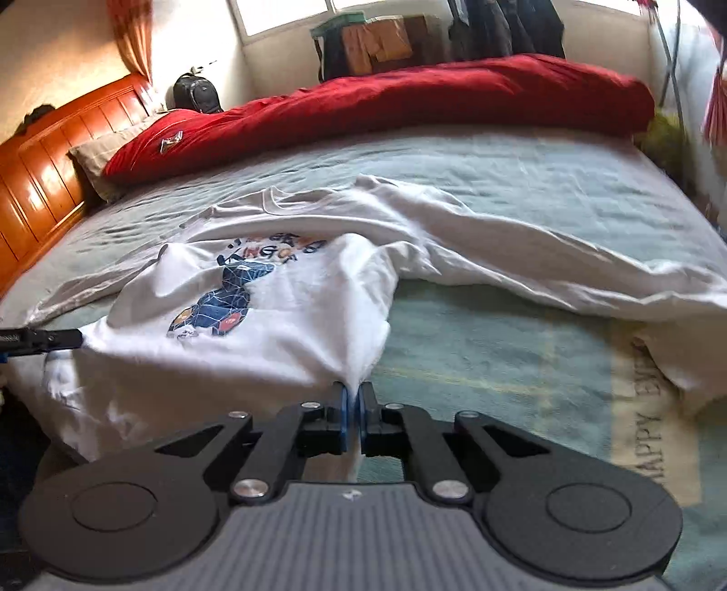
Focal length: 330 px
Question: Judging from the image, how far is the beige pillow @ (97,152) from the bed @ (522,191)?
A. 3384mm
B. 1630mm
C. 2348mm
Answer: B. 1630mm

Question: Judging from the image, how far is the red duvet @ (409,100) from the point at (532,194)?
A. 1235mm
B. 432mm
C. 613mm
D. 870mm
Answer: B. 432mm

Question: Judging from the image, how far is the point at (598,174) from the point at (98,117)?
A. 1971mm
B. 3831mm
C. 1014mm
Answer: A. 1971mm

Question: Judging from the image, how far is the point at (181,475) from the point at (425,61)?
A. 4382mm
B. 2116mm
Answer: B. 2116mm

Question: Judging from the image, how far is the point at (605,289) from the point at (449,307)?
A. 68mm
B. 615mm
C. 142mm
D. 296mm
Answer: C. 142mm

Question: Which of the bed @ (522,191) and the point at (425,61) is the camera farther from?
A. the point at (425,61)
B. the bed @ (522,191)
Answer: A. the point at (425,61)

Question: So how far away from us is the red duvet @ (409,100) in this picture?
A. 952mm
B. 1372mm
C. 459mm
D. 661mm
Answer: D. 661mm

